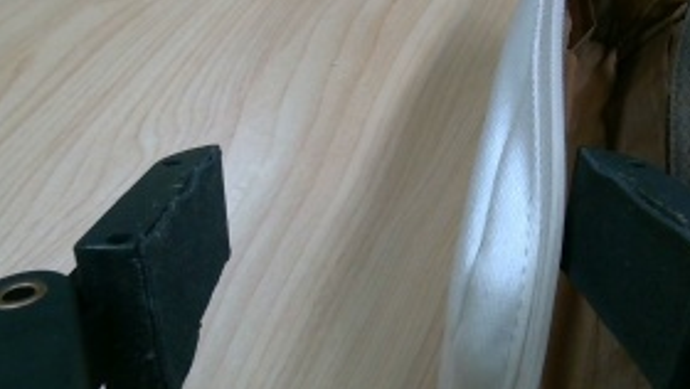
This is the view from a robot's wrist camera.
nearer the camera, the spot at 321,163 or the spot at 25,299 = The spot at 25,299
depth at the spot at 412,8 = 28 cm
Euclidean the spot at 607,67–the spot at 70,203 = 23 cm
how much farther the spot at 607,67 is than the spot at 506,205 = 14 cm
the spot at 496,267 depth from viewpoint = 9 cm
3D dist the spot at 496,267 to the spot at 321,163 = 14 cm
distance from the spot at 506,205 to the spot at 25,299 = 8 cm
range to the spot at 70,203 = 20 cm
